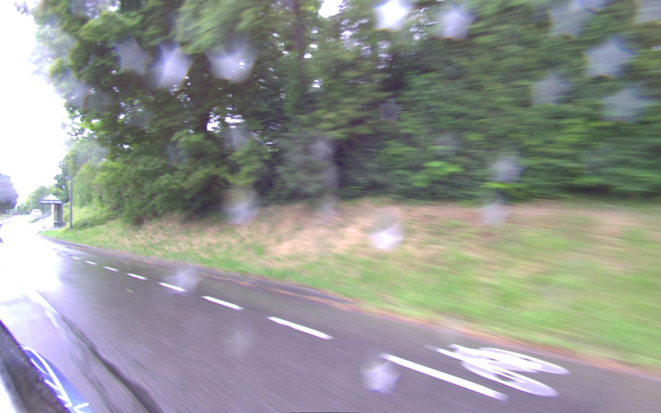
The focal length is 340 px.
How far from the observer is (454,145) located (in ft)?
24.3

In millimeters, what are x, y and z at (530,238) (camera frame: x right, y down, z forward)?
(3515, 549, 5887)

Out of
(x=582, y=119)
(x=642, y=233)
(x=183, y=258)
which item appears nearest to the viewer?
(x=642, y=233)

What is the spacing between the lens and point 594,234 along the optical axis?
17.5 ft

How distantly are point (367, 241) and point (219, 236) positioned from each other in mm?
6141

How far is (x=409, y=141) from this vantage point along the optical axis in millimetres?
8065

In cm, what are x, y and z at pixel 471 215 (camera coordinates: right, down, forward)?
(296, 21, 699)

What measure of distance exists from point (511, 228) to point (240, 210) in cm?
932

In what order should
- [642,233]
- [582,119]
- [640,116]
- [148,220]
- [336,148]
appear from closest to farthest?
[642,233]
[640,116]
[582,119]
[336,148]
[148,220]

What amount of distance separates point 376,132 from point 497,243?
4.10m

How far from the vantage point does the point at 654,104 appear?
205 inches

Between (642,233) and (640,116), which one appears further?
(640,116)

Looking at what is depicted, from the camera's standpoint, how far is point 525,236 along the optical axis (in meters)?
5.95

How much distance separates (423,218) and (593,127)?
10.9 ft

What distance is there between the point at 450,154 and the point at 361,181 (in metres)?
2.60

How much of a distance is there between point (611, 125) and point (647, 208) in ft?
4.59

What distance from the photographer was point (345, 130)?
317 inches

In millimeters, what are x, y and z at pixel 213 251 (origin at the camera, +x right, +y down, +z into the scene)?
(-3332, 1320, 10212)

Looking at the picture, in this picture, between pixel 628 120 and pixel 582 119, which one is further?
pixel 582 119

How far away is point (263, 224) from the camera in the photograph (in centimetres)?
1112

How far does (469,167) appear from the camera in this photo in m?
7.30

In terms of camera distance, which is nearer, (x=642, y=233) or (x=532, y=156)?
(x=642, y=233)

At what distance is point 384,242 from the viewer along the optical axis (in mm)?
7329
